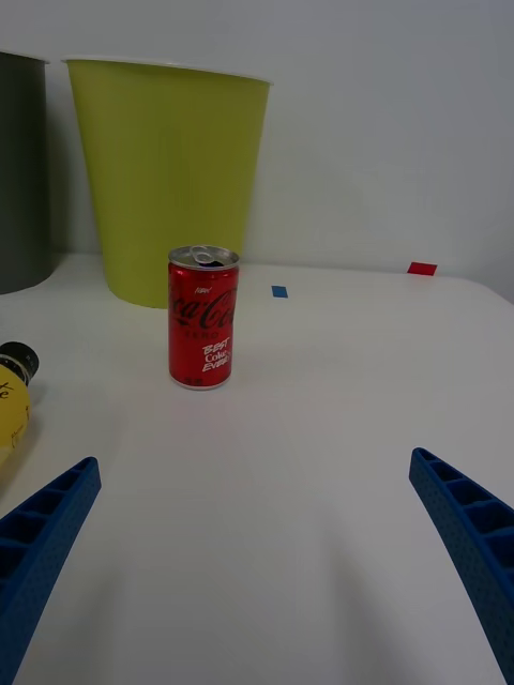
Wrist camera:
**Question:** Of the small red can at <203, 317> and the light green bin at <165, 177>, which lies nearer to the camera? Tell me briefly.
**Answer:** It looks like the small red can is nearer.

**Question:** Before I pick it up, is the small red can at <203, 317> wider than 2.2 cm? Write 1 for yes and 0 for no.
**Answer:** 1

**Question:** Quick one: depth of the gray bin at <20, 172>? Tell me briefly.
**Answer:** 42.6 cm.

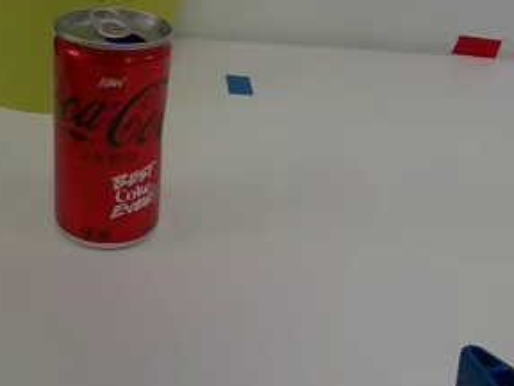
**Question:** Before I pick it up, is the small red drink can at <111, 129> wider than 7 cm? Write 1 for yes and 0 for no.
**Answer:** 0

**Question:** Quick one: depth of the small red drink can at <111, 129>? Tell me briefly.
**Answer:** 30.4 cm.

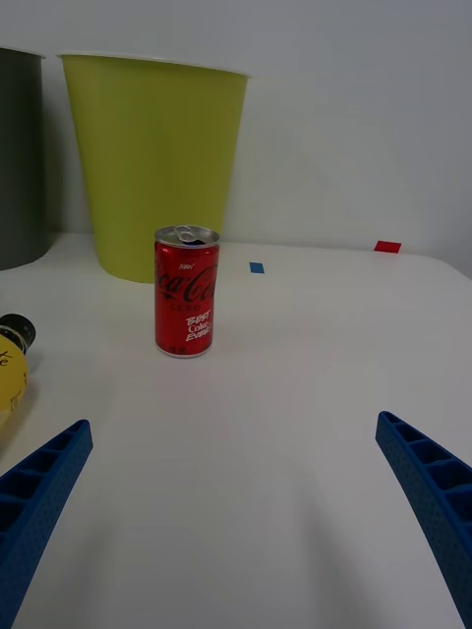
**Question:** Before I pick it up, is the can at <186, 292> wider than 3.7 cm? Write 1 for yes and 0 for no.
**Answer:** 1

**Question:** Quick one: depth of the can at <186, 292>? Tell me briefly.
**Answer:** 30.4 cm.

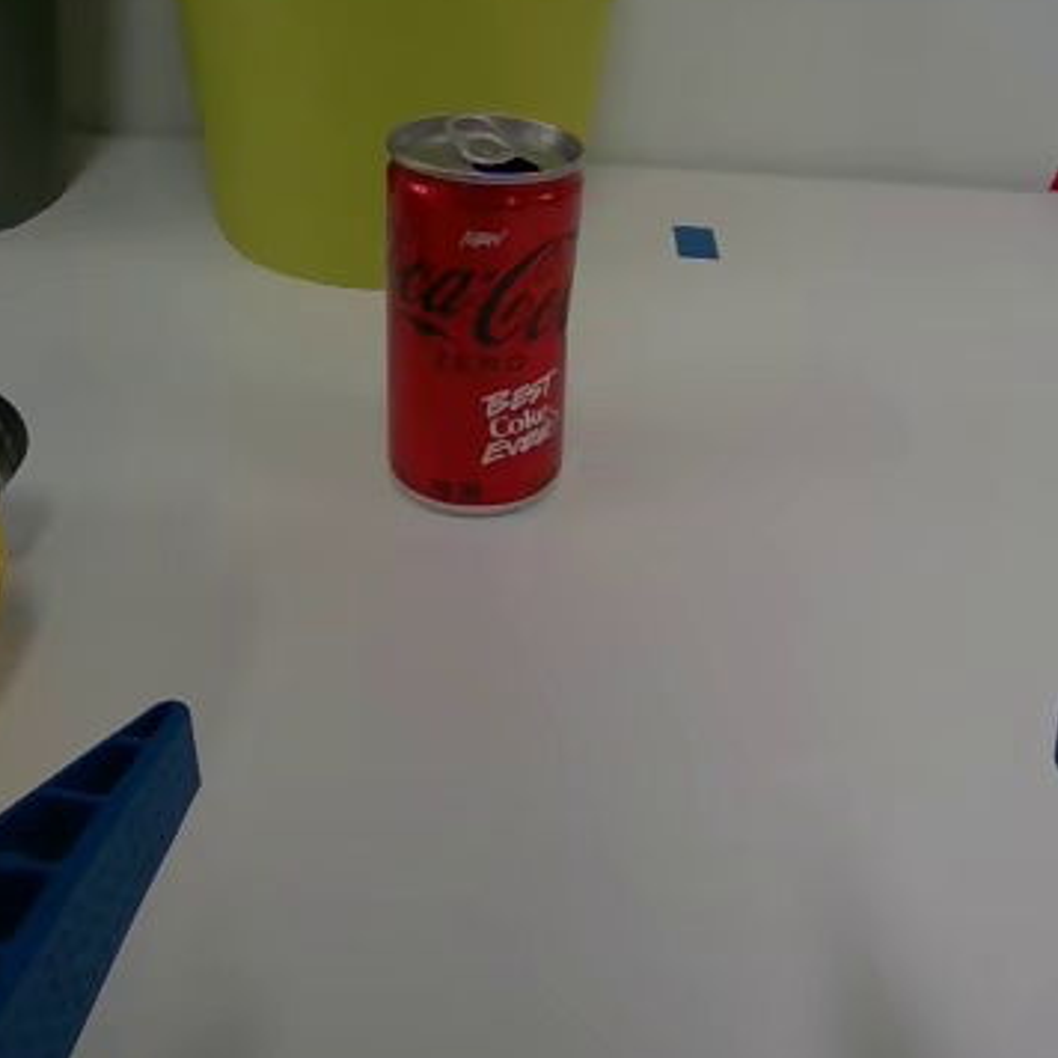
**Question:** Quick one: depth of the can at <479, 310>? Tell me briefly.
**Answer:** 30.3 cm.

